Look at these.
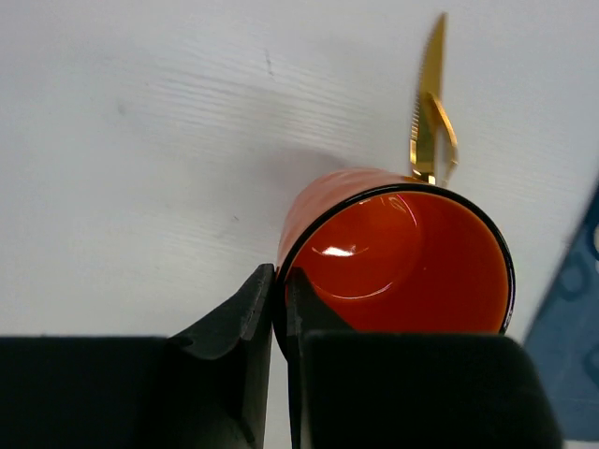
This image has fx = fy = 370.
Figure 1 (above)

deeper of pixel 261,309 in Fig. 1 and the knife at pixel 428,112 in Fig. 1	the knife at pixel 428,112 in Fig. 1
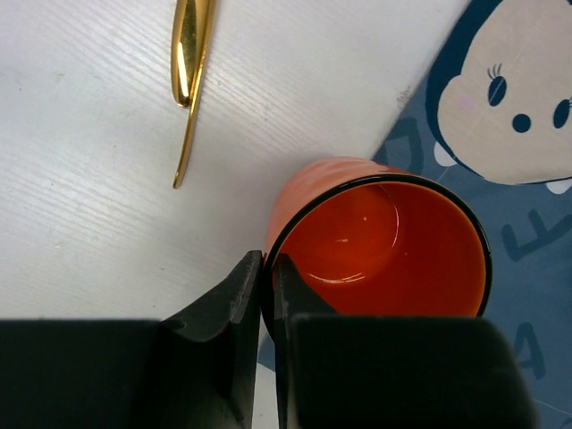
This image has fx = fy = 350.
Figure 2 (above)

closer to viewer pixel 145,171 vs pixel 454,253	pixel 454,253
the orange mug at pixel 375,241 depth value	8.0 in
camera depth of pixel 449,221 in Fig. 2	5.8 in
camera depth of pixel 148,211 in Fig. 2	8.3 in
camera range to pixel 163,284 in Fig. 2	8.8 in
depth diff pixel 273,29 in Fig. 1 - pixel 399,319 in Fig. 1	2.7 in
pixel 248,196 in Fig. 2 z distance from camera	8.6 in
